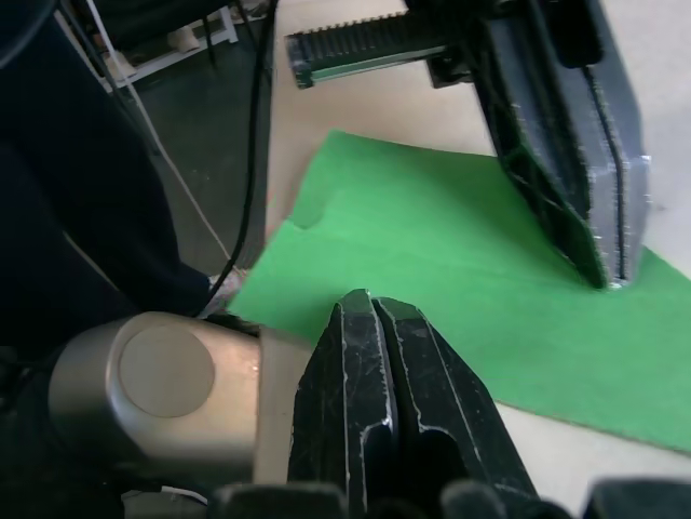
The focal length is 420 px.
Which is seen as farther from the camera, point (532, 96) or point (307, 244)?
point (307, 244)

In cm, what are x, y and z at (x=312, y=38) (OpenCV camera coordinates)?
(-0.9, -6.2, 11.8)

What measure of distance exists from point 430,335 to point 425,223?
5.6cm

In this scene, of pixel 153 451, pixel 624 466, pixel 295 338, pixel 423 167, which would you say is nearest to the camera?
pixel 624 466

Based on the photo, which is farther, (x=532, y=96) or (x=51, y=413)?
(x=51, y=413)

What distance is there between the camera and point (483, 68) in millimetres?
106

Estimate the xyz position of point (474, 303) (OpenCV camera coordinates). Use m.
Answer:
(0.033, 0.012, 0.107)

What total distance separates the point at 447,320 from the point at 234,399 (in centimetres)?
18.7

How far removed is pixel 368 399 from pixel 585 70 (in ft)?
0.285

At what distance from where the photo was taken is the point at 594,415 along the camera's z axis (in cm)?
8.7

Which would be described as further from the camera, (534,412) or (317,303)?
(317,303)

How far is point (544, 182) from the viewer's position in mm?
104

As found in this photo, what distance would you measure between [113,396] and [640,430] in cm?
24.6

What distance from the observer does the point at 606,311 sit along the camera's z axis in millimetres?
100

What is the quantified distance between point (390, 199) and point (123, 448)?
0.722 ft

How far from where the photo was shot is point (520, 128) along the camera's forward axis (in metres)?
0.099

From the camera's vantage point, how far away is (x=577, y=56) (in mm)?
95

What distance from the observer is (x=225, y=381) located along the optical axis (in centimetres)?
25.8

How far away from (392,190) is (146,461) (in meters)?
0.222

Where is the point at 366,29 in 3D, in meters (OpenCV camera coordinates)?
(0.006, -0.065, 0.120)

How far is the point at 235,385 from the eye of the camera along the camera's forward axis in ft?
0.843

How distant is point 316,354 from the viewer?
0.074 m

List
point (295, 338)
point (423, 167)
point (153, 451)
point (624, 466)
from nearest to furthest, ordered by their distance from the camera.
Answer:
point (624, 466) < point (295, 338) < point (423, 167) < point (153, 451)
